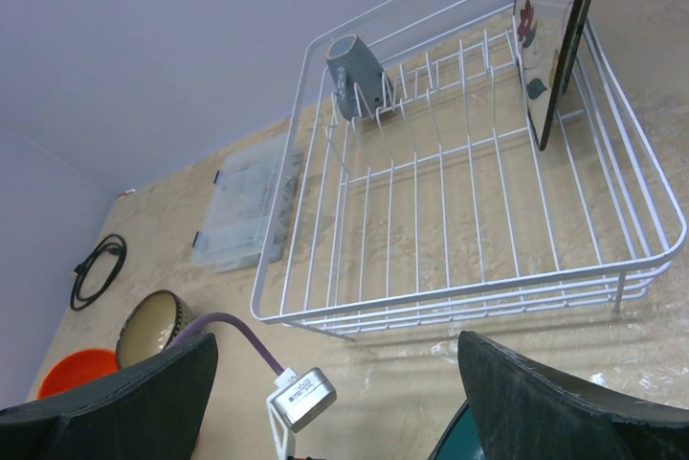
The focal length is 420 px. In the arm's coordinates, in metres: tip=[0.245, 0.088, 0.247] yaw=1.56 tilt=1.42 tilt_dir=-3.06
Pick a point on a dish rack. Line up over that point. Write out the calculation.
Dish rack: at (460, 225)
Where the gripper would land: (507, 447)
Error right in the picture ≈ 0.007 m (measured parallel to the ground, though from here the point appears left of the landing spot)
Error up in the picture ≈ 0.208 m
Picture right, in the arm's axes = (cos(yaw), sin(yaw)) = (cos(1.56), sin(1.56)) = (0.011, 1.000)
Picture up, in the arm's axes = (-sin(yaw), cos(yaw)) = (-1.000, 0.011)
Move = error right × picture right + error up × picture up = 0.007 × (0.011, 1.000) + 0.208 × (-1.000, 0.011) = (-0.208, 0.009) m
Goal = tip + move = (0.245, 0.088) + (-0.208, 0.009) = (0.037, 0.097) m
Length of the move = √((-0.208)² + 0.009²) = 0.208 m
Lined up to begin with (within 0.02 m)? 0.208 ≥ 0.02, so no
